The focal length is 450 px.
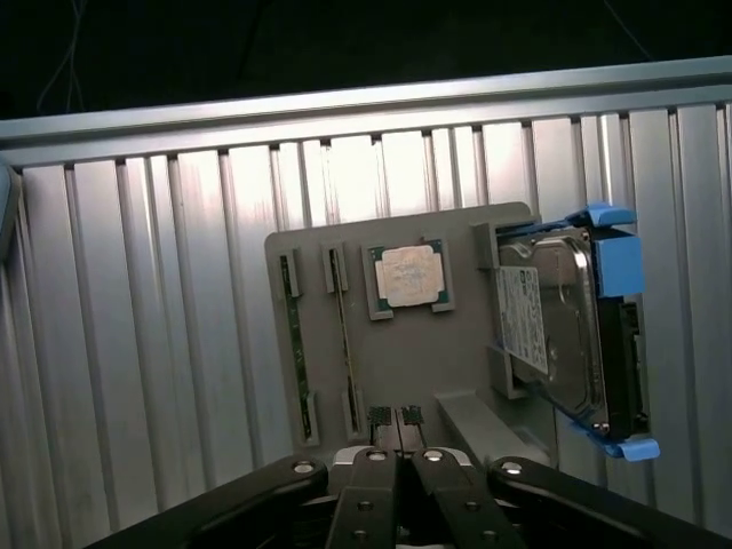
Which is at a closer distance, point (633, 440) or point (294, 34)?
point (633, 440)

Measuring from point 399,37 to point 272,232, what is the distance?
97.3 centimetres

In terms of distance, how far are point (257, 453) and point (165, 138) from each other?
25.8 cm

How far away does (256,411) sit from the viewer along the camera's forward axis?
35.5cm

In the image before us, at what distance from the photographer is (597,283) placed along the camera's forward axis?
20.2 centimetres

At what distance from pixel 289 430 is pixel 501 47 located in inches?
44.71

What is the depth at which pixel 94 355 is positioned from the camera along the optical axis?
1.151 feet

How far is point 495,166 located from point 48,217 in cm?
35.3

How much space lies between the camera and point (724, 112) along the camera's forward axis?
363 millimetres

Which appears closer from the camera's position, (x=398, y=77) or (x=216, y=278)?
(x=216, y=278)

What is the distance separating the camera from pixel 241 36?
1114 mm

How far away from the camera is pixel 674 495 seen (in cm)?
37.0

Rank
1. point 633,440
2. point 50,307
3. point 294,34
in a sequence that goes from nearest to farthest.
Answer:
point 633,440, point 50,307, point 294,34

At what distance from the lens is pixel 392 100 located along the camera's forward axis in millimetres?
351

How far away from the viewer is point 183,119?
34.7 cm

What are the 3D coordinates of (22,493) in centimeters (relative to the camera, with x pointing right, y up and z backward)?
(-27.2, -17.0, -35.4)

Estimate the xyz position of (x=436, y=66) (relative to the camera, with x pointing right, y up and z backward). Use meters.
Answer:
(0.180, 0.536, -1.125)

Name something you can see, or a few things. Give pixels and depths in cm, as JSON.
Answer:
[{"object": "blue bracket", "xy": [620, 267], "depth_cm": 19.8}, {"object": "silver processor", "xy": [410, 277], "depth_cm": 33.3}]
